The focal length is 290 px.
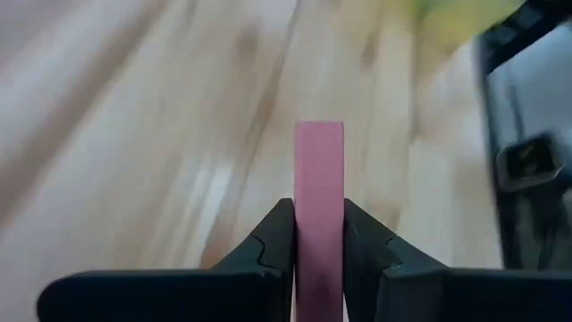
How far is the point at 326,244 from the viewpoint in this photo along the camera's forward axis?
0.280 feet

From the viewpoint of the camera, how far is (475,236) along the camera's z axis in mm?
234

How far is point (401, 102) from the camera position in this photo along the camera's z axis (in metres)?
0.264

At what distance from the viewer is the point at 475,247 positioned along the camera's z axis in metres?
0.229

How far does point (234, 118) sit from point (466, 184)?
8.23 inches

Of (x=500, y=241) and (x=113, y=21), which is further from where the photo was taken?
(x=500, y=241)

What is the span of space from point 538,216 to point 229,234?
0.805 ft

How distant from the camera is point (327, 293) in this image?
0.278 feet

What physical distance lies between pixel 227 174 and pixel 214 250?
4.5cm

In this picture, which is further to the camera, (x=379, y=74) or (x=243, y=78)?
(x=379, y=74)

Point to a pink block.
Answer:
[319,206]

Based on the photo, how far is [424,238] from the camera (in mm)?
214

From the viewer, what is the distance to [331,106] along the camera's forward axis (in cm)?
23.0

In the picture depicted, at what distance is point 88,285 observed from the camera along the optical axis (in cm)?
3.4

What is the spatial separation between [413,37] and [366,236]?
0.310 metres

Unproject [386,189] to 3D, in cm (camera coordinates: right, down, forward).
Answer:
(7.5, 2.0, 21.9)

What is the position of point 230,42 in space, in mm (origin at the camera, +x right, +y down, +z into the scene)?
(-44, -91, 218)

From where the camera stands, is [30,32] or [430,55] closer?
[30,32]
